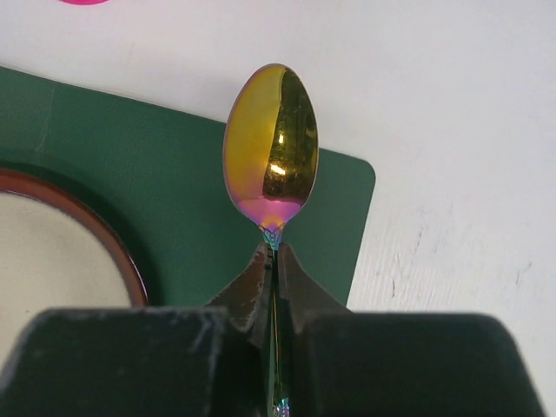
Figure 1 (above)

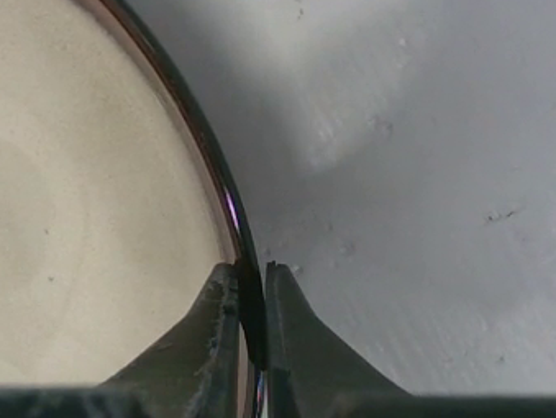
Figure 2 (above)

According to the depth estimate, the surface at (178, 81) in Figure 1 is 22.5cm from the camera.
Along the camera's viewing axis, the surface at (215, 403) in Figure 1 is 3.1cm out.
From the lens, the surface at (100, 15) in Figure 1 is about 21.8cm away.
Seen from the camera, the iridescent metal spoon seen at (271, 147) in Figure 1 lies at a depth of 13.1cm.
